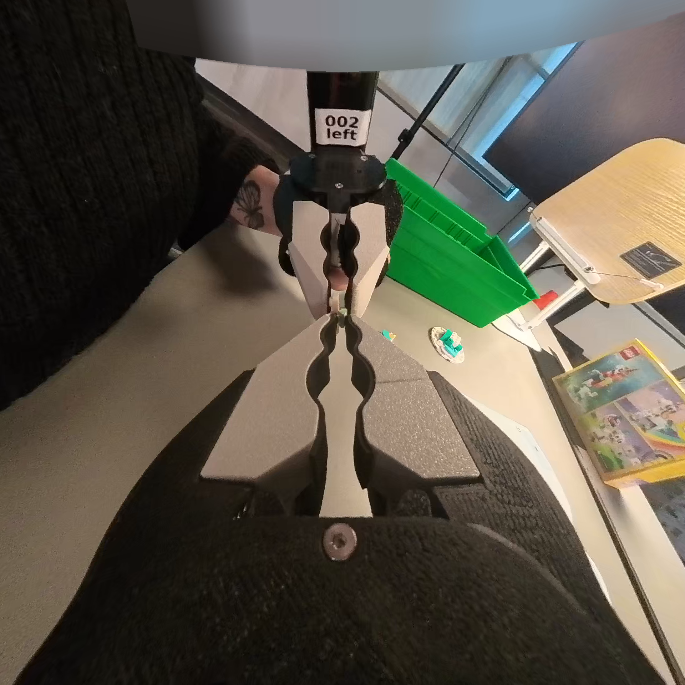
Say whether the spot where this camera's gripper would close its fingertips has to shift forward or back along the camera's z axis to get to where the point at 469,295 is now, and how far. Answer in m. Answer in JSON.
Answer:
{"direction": "forward", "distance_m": 0.315}

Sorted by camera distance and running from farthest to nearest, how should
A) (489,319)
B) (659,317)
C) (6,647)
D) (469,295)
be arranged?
(659,317), (489,319), (469,295), (6,647)

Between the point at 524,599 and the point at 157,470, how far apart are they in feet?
0.24

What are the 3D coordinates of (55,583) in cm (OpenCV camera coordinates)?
(-12.2, 10.2, 12.2)

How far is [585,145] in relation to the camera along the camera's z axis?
3.937 ft

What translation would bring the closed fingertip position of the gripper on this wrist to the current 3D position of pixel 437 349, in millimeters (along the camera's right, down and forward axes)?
(132, 24, 247)

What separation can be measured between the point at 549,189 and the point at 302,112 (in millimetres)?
2062

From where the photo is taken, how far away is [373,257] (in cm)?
17.6

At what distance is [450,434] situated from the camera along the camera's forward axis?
0.244 ft

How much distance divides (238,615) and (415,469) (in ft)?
0.14

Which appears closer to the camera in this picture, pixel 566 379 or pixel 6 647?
pixel 6 647

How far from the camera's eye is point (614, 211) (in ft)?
1.73

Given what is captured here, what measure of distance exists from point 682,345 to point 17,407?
198.90 inches

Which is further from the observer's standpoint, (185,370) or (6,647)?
(185,370)

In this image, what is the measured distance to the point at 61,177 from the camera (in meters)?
0.13

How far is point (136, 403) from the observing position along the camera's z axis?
0.18 meters

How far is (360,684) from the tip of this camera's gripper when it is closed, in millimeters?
130

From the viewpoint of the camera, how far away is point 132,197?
17.4 cm

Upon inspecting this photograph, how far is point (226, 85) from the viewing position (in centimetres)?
236.4

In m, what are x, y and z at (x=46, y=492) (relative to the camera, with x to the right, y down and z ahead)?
(-0.140, 0.071, 0.136)

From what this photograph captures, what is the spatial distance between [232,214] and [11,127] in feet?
0.69

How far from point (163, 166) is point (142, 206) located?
3.4 cm

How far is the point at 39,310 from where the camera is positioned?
13.8cm

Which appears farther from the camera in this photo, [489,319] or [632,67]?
[632,67]

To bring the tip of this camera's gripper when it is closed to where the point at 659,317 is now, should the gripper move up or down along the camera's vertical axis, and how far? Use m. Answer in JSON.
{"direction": "up", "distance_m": 0.247}

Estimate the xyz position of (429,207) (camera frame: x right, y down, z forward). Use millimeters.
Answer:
(168, -262, 557)

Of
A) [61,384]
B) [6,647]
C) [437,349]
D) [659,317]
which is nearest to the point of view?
[6,647]
